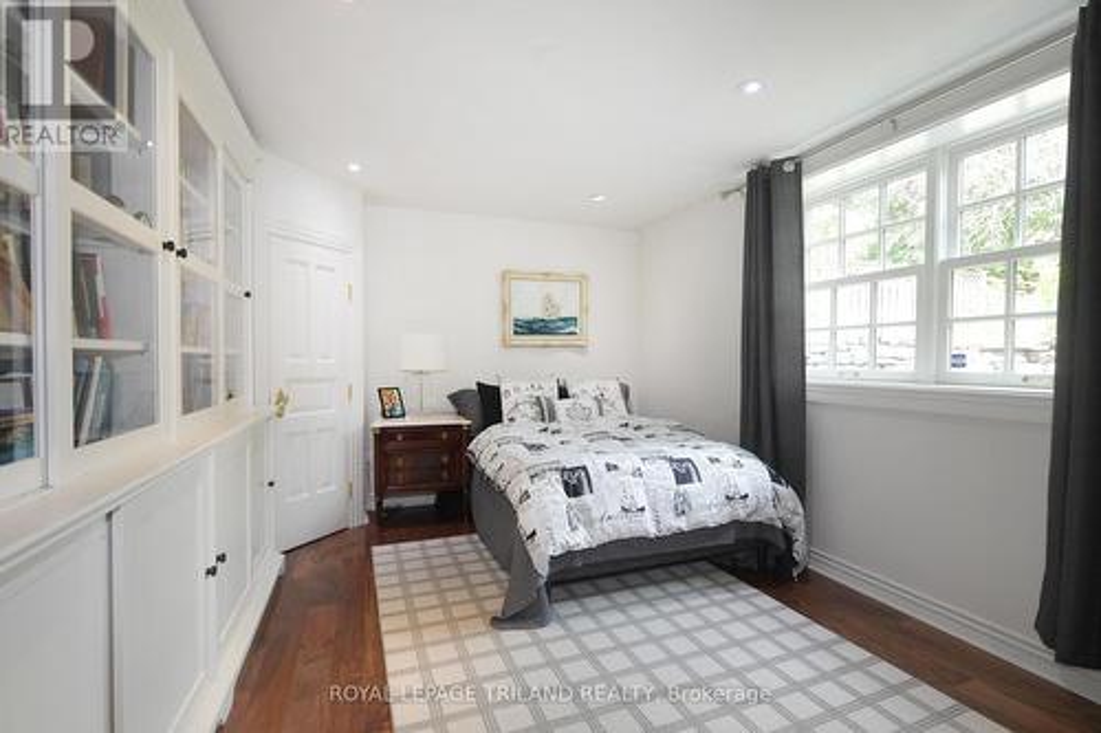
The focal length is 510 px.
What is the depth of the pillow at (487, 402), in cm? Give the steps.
Opposite edges: (482, 381), (488, 427)
Actual size ≈ 36.3 cm
Size in the image = √((488 − 482)² + (427 − 381)²) = 46 px
Distance = focal length × actual size ÷ size in the image = 510 × 36.3 ÷ 46 = 402.5 cm
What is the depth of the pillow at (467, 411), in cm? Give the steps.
Opposite edges: (453, 390), (480, 431)
Actual size ≈ 38.6 cm
Size in the image = √((480 − 453)² + (431 − 390)²) = 49 px
Distance = focal length × actual size ÷ size in the image = 510 × 38.6 ÷ 49 = 401.8 cm
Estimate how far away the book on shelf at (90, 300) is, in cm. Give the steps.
Opposite edges: (87, 252), (93, 338)
Actual size ≈ 20.1 cm
Size in the image = √((93 − 87)² + (338 − 252)²) = 86 px
Distance = focal length × actual size ÷ size in the image = 510 × 20.1 ÷ 86 = 119.2 cm
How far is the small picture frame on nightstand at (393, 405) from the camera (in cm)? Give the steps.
Opposite edges: (391, 386), (391, 419)
Actual size ≈ 24.7 cm
Size in the image = 419 − 386 = 33 px
Distance = focal length × actual size ÷ size in the image = 510 × 24.7 ÷ 33 = 381.7 cm
